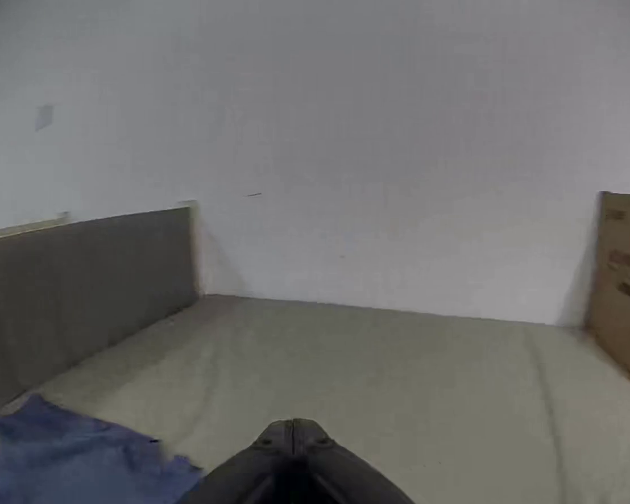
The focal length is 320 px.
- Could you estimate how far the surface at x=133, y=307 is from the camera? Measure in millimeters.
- Around 858 millimeters
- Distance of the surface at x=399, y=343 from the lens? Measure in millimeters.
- Around 822 millimeters
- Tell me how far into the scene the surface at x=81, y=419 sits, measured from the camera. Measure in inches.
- Around 17.3 inches
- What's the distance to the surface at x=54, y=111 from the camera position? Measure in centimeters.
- Around 137.0 centimeters
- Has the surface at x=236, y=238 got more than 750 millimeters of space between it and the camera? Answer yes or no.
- Yes
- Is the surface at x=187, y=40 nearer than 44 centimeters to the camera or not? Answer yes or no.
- No
